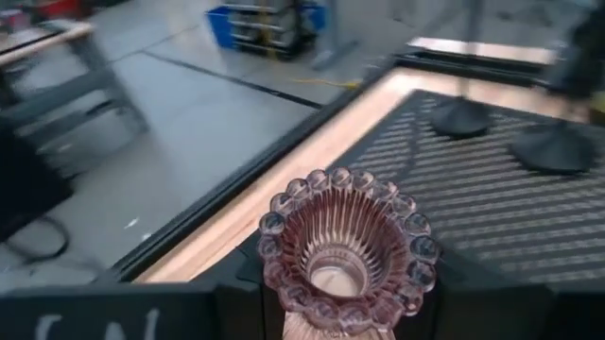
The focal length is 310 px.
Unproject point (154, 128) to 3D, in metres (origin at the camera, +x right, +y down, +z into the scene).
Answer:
(-1.228, -0.361, 2.487)

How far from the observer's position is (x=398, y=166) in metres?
0.315

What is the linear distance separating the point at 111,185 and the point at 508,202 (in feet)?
7.527

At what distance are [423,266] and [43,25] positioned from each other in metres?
2.774

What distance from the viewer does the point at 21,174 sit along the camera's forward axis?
1847 mm

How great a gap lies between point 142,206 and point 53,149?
4.210ft

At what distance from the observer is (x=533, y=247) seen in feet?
0.752

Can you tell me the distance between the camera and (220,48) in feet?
11.841

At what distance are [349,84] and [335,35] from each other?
2.367ft

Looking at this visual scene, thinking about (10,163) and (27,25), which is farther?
(27,25)

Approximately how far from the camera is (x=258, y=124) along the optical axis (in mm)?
2307

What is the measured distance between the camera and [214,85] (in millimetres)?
2922

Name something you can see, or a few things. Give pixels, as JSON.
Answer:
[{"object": "beaded cup", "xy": [312, 320]}, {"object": "pinkish glass holder", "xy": [345, 247]}]

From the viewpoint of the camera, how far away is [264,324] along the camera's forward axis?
2.47 inches

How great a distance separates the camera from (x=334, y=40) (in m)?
2.966

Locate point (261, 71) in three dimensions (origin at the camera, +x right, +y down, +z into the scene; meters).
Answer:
(-0.427, -0.997, 2.990)

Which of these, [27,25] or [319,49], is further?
[319,49]

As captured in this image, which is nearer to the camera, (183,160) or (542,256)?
(542,256)
